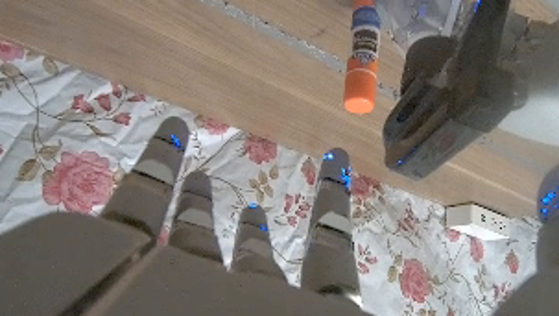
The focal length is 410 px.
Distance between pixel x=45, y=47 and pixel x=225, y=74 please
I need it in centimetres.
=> Roughly 22.9 centimetres in a straight line.
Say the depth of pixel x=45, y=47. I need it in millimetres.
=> The camera is 567 millimetres from pixel x=45, y=47.
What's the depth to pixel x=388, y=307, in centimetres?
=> 71.6 centimetres.
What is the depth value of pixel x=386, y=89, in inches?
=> Estimated at 20.2 inches.
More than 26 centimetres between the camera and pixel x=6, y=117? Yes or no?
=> Yes.
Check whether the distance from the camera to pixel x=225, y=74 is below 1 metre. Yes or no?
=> Yes.
